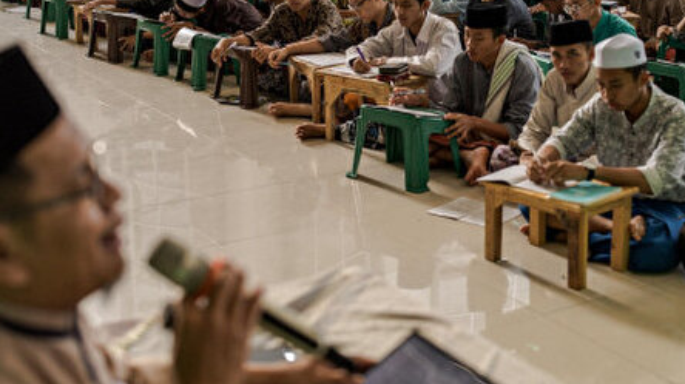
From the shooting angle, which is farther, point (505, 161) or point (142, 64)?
point (142, 64)

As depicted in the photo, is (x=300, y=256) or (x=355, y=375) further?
(x=300, y=256)

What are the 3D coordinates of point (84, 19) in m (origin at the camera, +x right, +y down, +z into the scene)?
(-2.83, -1.90, 11.47)

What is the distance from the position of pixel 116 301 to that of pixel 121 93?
454cm

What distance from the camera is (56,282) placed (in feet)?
4.82

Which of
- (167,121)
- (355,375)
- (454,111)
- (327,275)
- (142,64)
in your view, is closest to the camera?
(355,375)

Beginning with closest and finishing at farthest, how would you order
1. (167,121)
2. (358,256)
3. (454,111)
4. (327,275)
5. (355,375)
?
(355,375), (327,275), (358,256), (454,111), (167,121)

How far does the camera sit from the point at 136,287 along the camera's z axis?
4622 millimetres

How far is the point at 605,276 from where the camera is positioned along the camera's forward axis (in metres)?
4.50

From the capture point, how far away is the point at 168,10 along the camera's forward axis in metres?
9.74

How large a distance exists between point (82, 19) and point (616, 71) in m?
8.03

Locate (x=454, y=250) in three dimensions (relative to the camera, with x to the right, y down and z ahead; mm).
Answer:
(535, 280, 4905)

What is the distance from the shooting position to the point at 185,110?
8.07 m

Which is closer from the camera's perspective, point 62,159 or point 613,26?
point 62,159

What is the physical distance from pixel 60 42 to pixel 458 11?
4.83 m

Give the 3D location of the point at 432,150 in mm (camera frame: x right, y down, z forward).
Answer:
(545, -251, 6190)

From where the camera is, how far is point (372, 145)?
6.83 m

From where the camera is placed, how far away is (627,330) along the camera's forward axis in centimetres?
397

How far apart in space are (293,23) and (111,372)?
20.5 ft

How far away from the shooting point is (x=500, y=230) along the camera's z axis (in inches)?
186

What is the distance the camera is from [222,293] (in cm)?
151

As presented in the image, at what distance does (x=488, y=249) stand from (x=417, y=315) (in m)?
2.35

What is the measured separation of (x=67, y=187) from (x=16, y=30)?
11624mm
